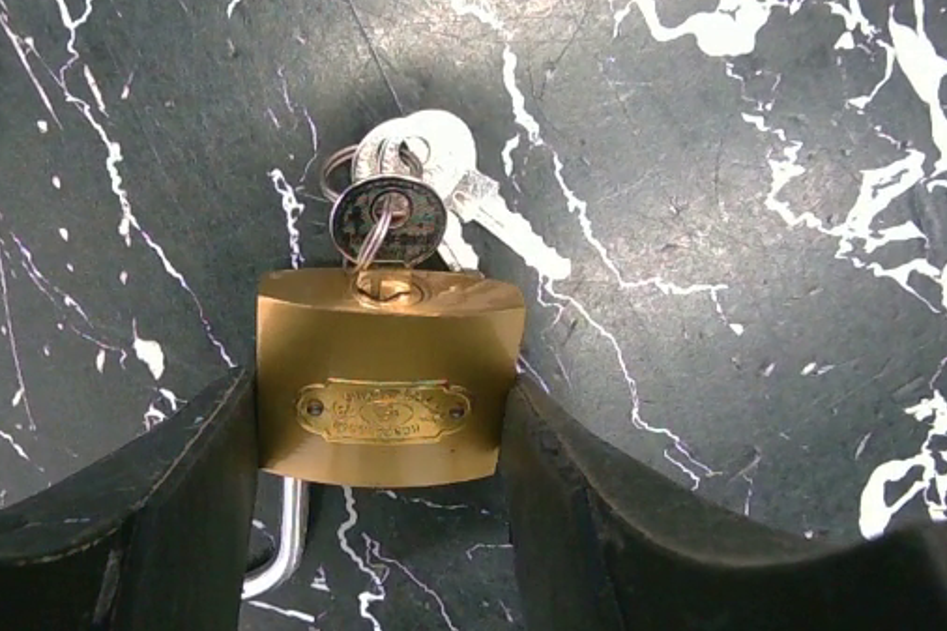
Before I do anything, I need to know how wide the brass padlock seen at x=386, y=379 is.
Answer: About 5 cm.
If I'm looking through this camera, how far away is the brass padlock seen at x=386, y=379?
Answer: About 13 cm.
